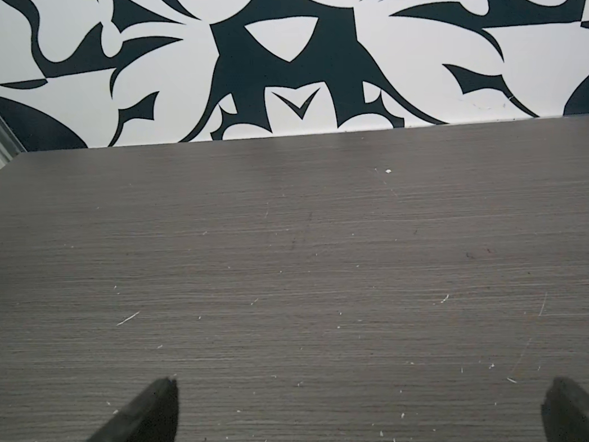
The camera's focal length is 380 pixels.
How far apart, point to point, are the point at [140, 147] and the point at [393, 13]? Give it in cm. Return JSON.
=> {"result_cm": 50.6}
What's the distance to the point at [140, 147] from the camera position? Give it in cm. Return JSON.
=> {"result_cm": 75.4}
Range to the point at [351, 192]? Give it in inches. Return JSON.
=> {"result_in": 20.5}
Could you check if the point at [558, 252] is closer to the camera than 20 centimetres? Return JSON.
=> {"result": false}
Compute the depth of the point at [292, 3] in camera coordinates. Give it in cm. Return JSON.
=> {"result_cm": 55.0}
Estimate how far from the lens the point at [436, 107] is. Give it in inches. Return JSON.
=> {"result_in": 23.4}
